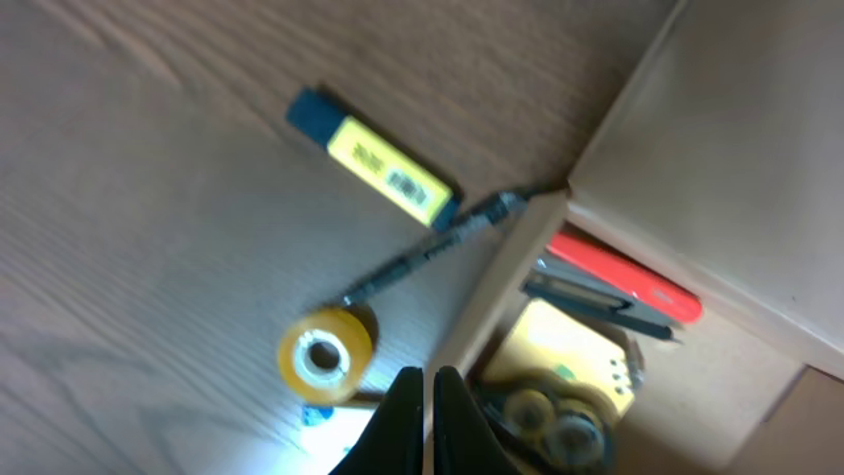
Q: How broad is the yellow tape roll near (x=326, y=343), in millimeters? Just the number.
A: 54
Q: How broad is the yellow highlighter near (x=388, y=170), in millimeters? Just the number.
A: 26
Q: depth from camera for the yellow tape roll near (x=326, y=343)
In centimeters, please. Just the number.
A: 27.0
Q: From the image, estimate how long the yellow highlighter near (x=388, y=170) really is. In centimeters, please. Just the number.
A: 11.5
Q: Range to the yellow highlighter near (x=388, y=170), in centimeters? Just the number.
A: 24.9
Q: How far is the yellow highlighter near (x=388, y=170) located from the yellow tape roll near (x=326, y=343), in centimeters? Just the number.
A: 11.5
